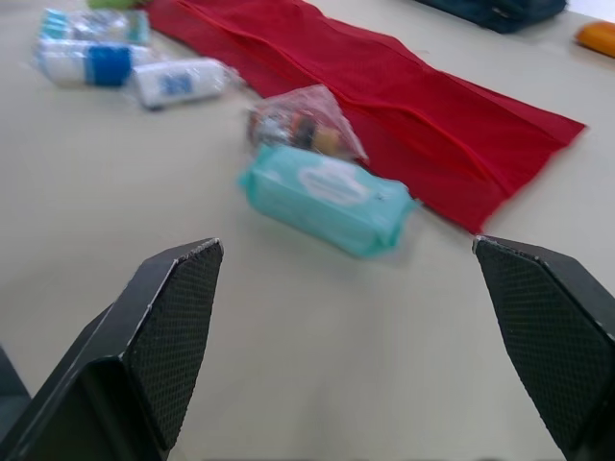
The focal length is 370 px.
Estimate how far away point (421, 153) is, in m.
0.255
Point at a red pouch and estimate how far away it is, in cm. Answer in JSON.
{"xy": [464, 144], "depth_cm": 25.8}
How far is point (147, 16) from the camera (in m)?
0.394
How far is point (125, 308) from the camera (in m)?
0.063
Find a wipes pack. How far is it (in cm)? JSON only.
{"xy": [325, 196], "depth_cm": 20.2}
